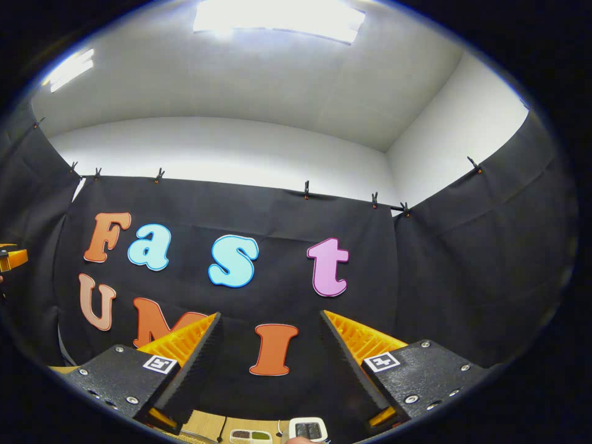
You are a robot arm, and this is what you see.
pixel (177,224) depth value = 63.7 centimetres
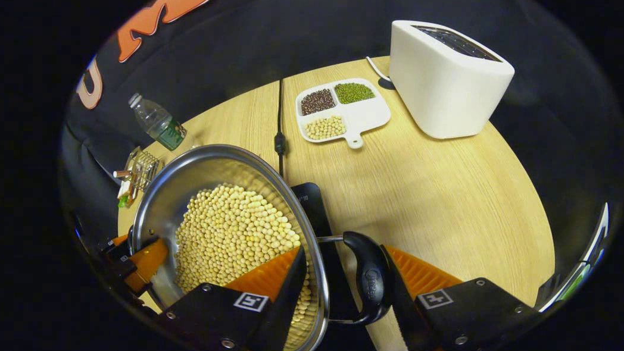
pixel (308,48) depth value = 36.4 centimetres
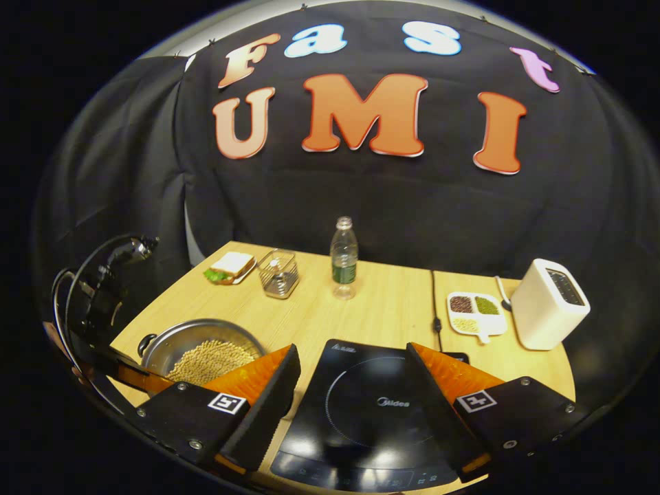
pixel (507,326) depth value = 38.8 centimetres
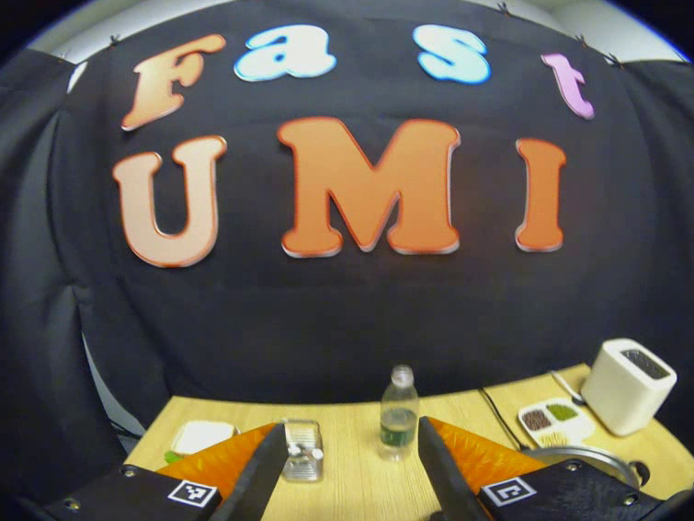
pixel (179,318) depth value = 52.7 centimetres
